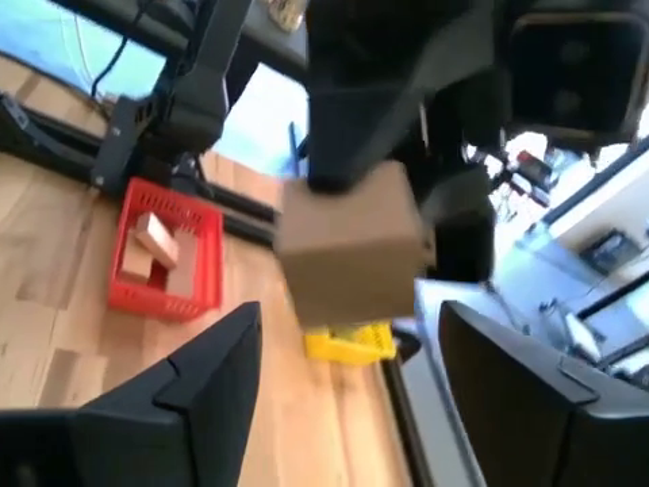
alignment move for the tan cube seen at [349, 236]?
0.3 cm to the left and 2.2 cm up.
